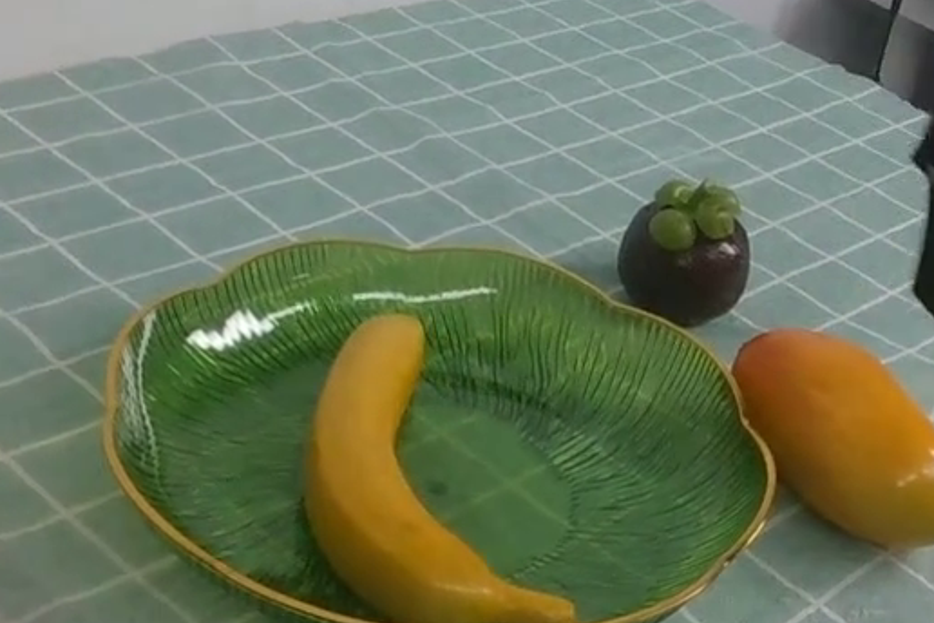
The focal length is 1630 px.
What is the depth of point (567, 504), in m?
0.674
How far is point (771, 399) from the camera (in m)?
0.685
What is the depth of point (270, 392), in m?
0.684
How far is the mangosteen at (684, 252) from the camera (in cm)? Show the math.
Physical span ≈ 6.5 cm
Opposite edges: (618, 252), (748, 252)
Span in pixels = 748 − 618 = 130 px
Distance from the camera = focal length × physical span ÷ span in pixels = 1630 × 6.5 ÷ 130 = 81.5 cm
